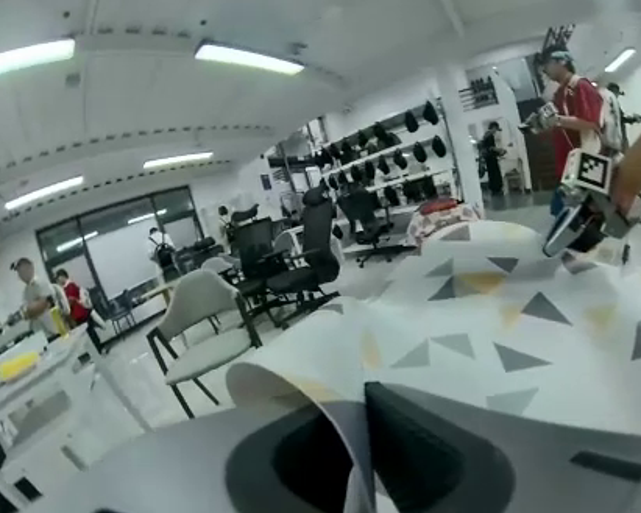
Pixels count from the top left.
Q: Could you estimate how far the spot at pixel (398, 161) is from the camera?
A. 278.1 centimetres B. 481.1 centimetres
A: A
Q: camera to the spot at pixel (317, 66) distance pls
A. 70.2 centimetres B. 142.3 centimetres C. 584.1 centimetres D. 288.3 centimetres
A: D
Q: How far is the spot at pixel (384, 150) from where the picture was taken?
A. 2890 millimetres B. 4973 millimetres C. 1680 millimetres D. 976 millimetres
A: A
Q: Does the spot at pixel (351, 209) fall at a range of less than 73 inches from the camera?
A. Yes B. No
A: B
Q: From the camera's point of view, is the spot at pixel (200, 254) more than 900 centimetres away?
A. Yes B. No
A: B
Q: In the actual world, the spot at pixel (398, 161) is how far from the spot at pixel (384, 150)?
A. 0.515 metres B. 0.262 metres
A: B
